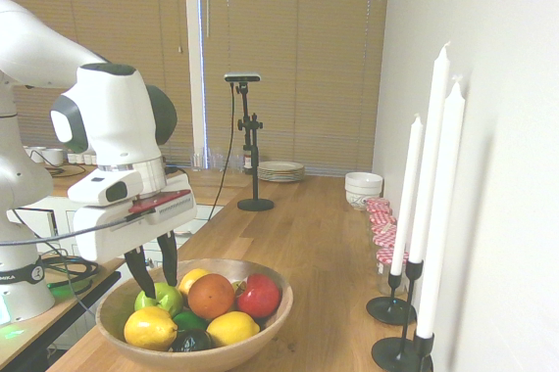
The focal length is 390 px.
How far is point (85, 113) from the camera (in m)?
0.510
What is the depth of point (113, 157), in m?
0.520
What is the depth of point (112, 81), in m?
0.494
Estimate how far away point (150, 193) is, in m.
0.568
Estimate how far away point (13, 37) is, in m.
0.625
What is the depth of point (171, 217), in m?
0.624
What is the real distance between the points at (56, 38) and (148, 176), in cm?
34.0
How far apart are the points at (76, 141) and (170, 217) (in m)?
0.168
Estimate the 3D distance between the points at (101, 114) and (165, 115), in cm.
14.1
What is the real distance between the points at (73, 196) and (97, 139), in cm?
8.2
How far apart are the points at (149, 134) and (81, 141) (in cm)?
9.3
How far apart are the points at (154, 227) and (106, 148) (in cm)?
13.7
